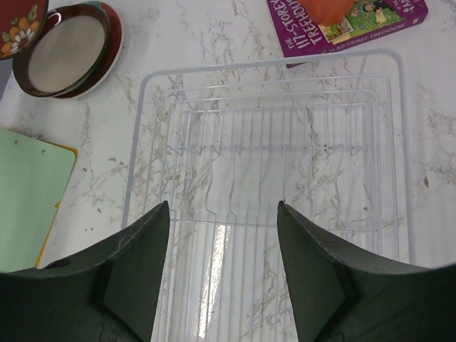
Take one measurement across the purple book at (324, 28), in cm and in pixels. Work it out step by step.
Actual size ≈ 18.2 cm
Edge pixels: (275, 28), (403, 28)
Size in the image = 403 − 275 = 128 px
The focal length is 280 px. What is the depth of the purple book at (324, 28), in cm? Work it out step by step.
Distance = focal length × actual size / size in the image = 280 × 18.2 / 128 = 39.8 cm
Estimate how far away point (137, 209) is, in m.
0.459
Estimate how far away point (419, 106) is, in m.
0.373
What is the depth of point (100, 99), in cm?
53.4
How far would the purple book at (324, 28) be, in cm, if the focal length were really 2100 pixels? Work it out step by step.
Distance = focal length × actual size / size in the image = 2100 × 18.2 / 128 = 298.6 cm
